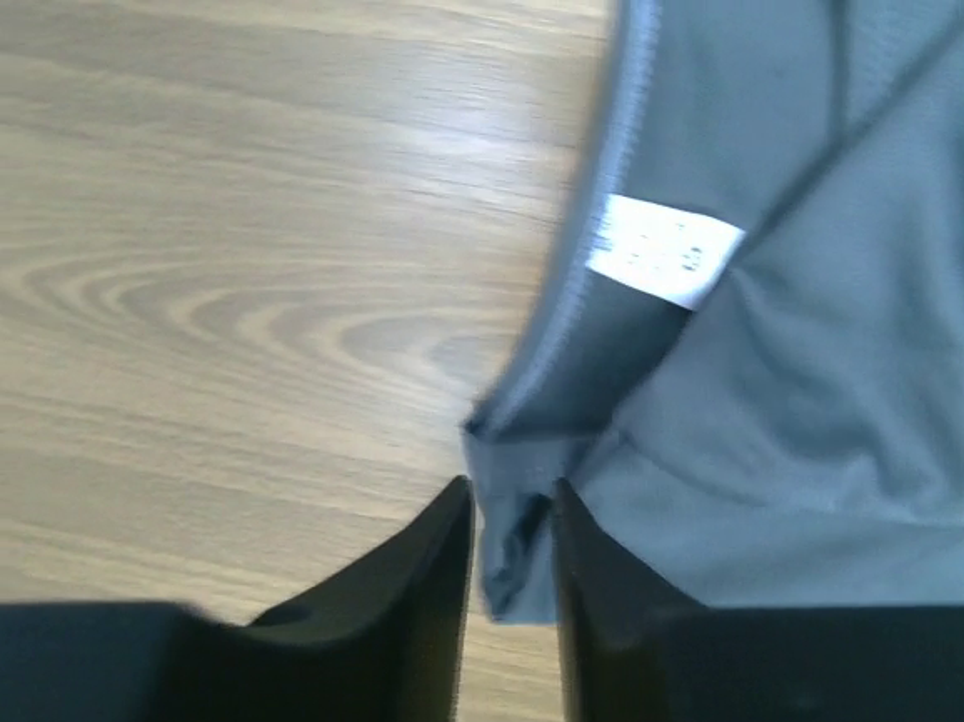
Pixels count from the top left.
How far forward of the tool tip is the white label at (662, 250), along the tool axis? Roughly 6.0cm
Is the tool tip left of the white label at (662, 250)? Yes
